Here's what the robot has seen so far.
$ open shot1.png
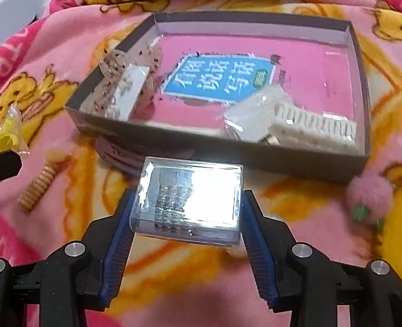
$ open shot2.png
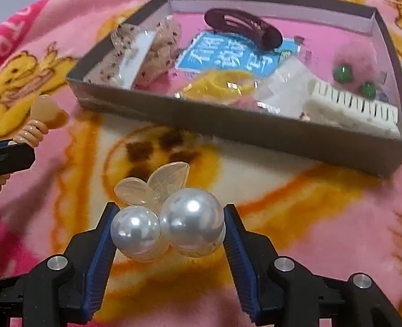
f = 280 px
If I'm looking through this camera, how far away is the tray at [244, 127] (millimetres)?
188 mm
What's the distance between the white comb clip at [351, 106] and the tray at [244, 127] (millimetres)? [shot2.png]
78 mm
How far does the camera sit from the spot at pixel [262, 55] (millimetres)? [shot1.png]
326 mm
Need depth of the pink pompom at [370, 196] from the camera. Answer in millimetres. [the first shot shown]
169 mm
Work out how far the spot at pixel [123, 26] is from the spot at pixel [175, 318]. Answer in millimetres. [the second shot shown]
295 mm
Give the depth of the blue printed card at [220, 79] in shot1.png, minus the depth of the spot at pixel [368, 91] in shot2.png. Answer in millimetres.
142 mm
